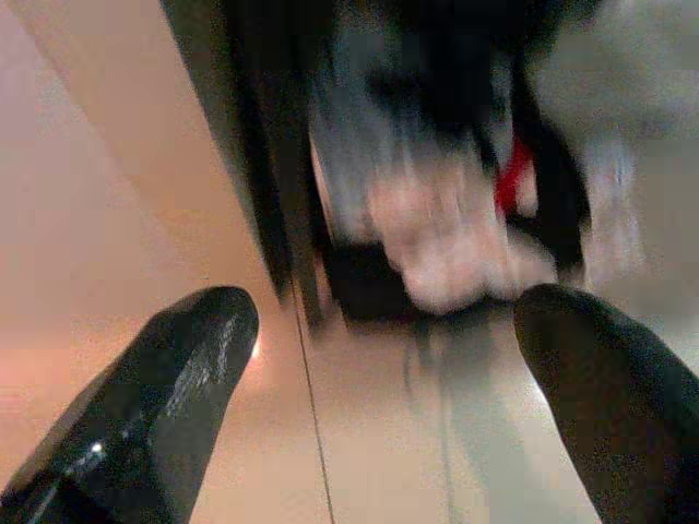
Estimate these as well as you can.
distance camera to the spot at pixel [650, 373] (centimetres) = 6.6
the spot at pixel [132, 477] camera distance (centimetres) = 5.9
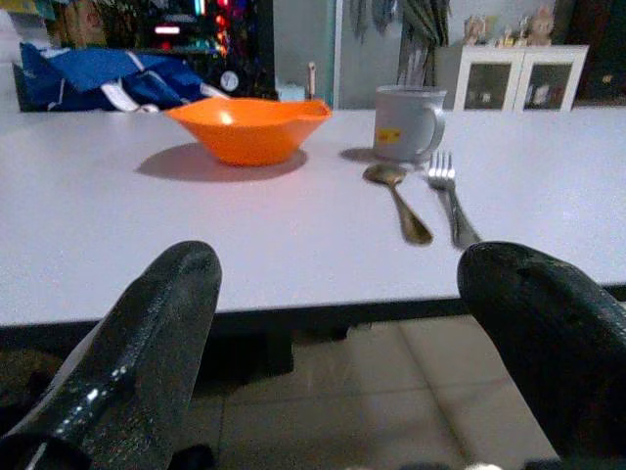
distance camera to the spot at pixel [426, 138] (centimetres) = 44.0
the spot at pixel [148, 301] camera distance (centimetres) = 6.8
